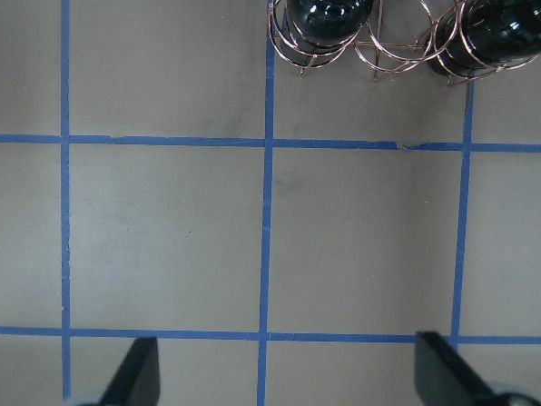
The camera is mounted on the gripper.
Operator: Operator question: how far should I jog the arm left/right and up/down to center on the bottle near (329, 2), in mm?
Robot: 46 right / 183 up
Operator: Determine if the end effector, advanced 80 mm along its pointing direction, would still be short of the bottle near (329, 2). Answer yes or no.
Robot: yes
